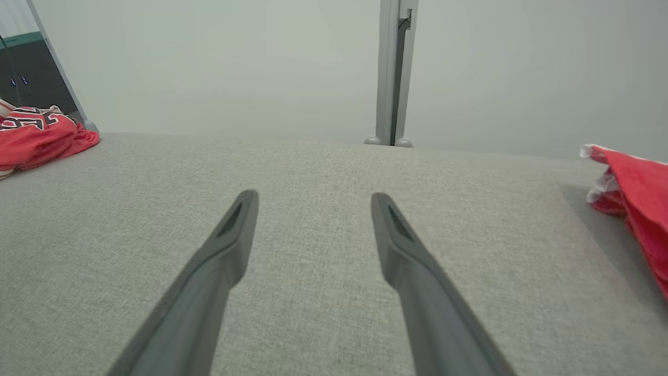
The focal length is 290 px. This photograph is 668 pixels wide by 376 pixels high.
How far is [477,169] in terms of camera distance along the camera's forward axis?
318 mm

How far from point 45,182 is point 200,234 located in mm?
276

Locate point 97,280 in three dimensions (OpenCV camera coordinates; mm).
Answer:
(-177, 69, 201)

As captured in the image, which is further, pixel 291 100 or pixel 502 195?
pixel 291 100

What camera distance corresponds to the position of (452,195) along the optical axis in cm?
27.6

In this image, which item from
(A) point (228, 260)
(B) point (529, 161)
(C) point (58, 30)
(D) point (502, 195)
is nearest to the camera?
(A) point (228, 260)

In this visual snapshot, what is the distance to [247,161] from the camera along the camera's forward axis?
0.351 m

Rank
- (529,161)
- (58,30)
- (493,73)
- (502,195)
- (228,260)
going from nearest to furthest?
(228,260) → (502,195) → (529,161) → (493,73) → (58,30)

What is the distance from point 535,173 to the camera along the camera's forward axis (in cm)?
31.0

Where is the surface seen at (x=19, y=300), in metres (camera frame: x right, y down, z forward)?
(-0.232, 0.084, 0.189)

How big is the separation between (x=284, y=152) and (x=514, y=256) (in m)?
0.274

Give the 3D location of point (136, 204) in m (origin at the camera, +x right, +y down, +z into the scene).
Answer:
(-0.201, 0.017, 0.278)

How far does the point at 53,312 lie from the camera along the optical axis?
181 mm

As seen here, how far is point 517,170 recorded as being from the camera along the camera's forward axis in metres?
0.317

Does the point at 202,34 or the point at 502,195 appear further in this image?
the point at 202,34

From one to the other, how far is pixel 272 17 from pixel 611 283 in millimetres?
659

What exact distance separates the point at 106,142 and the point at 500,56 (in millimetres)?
707

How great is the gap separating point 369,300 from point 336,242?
5.5cm

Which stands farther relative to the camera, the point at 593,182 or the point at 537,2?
the point at 537,2

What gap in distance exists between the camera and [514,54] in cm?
51.9

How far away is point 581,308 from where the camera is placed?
0.175 m

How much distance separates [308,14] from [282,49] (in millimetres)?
91

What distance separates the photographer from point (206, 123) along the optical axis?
783 millimetres
